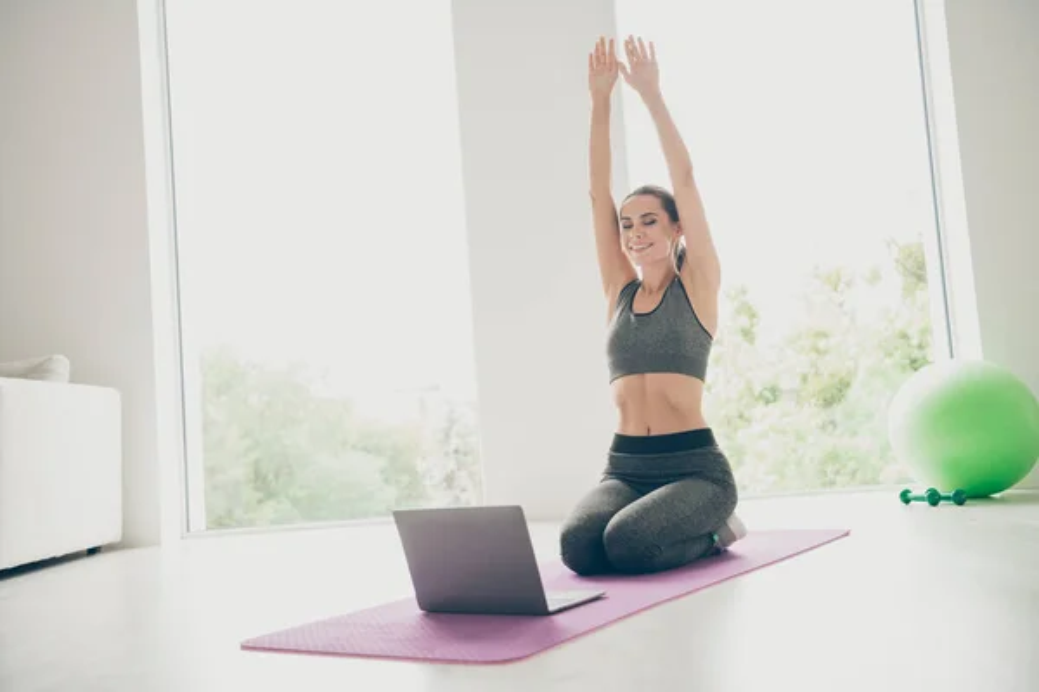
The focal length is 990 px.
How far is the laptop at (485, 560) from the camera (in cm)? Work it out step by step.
Endpoints: (415, 598), (603, 593)
Actual size ≈ 34.9 cm
Size in the image = sqrt((603 - 415)^2 + (598 - 593)^2) = 188 px
Distance from the camera = focal length * actual size / size in the image = 990 * 34.9 / 188 = 183.8 cm
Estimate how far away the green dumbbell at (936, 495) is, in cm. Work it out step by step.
Endpoints: (899, 495), (966, 499)
Actual size ≈ 23.7 cm
Size in the image = sqrt((966 - 899)^2 + (499 - 495)^2) = 67 px
Distance from the camera = focal length * actual size / size in the image = 990 * 23.7 / 67 = 350.2 cm
